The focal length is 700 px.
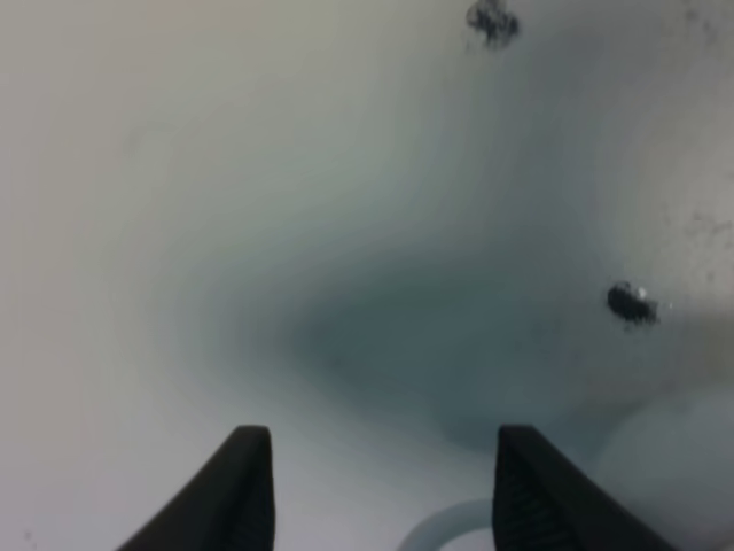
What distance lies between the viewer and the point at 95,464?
0.705 ft

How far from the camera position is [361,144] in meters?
0.181

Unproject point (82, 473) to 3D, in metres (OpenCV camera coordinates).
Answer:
(-0.088, 0.062, 0.217)

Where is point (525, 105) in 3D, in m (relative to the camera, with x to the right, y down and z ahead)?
(0.038, -0.040, 0.166)

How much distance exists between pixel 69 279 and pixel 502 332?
0.426ft

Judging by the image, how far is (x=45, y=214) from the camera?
8.34 inches

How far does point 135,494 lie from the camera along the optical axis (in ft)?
0.695

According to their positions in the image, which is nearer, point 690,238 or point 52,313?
point 690,238

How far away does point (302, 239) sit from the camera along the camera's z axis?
0.188m

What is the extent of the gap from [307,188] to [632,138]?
81 mm

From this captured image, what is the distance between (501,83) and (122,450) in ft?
0.497

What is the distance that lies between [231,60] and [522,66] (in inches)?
3.04

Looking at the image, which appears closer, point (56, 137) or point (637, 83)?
point (637, 83)

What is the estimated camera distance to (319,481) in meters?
0.192

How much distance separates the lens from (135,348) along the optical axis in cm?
20.7

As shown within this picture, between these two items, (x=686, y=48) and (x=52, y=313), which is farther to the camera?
(x=52, y=313)

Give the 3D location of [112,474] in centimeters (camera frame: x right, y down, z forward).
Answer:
(-7.7, 6.1, 21.4)

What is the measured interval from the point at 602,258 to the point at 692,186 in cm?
2.5

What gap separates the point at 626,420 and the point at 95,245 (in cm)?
15.3

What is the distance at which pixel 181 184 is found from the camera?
0.197m

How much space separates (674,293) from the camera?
6.30 inches
